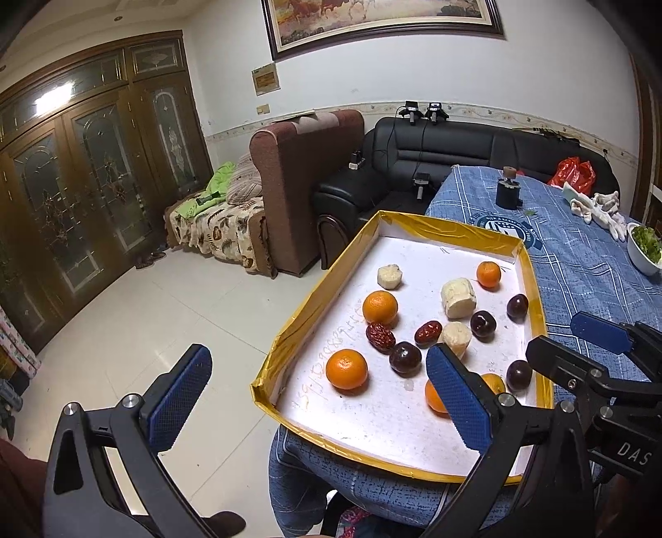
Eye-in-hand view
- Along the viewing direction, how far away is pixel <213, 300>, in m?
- approximately 1.569 metres
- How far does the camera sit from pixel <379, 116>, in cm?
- approximately 163.7 centimetres
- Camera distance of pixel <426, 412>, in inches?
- approximately 6.6 inches
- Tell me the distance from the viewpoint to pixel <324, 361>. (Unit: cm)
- approximately 22.4 centimetres
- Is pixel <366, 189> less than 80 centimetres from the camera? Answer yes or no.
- no
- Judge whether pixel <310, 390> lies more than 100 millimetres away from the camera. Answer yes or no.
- yes
